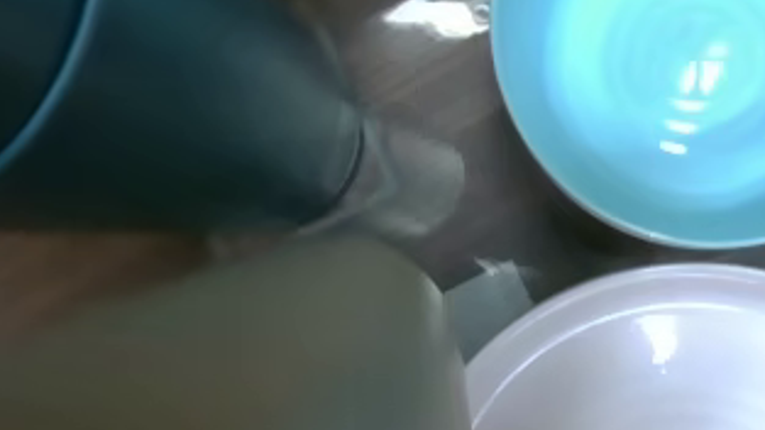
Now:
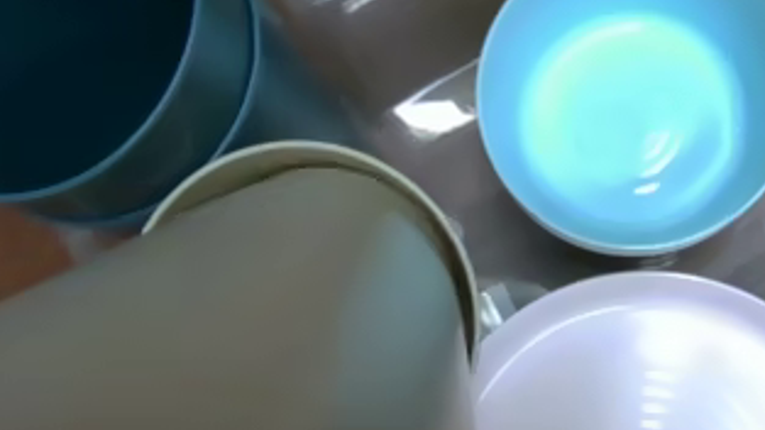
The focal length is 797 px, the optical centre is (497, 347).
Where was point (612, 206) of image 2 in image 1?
[659, 171]
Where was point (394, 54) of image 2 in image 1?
out of view
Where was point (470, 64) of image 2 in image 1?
out of view
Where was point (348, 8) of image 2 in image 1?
out of view
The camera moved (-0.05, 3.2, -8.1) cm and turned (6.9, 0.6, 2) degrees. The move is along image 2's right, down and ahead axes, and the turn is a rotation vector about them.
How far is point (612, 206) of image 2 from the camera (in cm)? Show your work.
In image 1: (659, 171)
Lens distortion: small
With the camera's turn undone = (659, 171) rotated by (-6.9, -0.6, -2) degrees = (643, 265)
Shift in y = 265 - 206 = 59 px
Pixels from centre = 265 - 347 = -82 px
Depth = (focal length * move down - pixels from centre * move ahead) / shift = (797 * 3.2 - (-82) * (-8.1)) / 59 = (2550.4 - 664.2) / 59 = 1886.2 / 59 = 32.0 cm
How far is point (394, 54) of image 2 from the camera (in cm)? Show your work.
In image 1: out of view, so can't triangulate
Depth by eye ~ 37.2 cm
